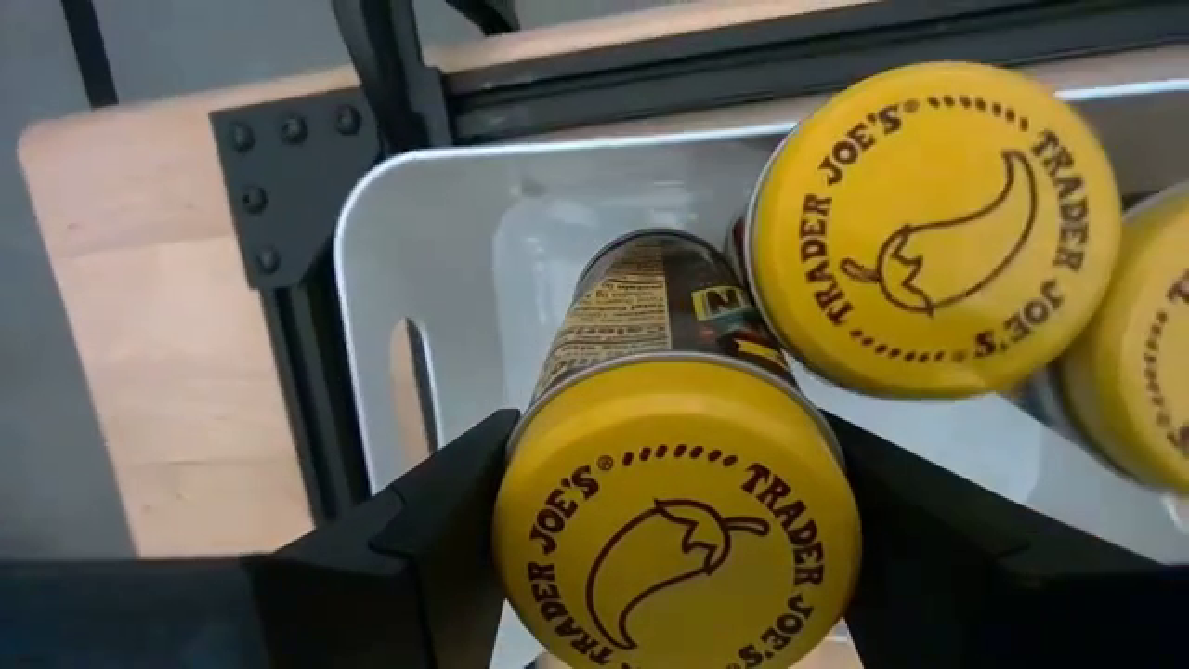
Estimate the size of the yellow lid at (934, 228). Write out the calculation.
True size ≈ 4.5 cm
Endpoints: (934, 64), (934, 394)
Size in pixels = 394 - 64 = 330 px
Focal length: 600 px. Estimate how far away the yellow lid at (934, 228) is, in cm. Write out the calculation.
Distance = focal length * true size / size in pixels = 600 * 4.5 / 330 = 8.2 cm
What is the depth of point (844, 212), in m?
0.083
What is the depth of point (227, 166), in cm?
20.1
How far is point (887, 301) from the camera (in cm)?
8.4
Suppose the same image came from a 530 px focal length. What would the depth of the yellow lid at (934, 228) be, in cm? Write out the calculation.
Distance = focal length * true size / size in pixels = 530 * 4.5 / 330 = 7.2 cm
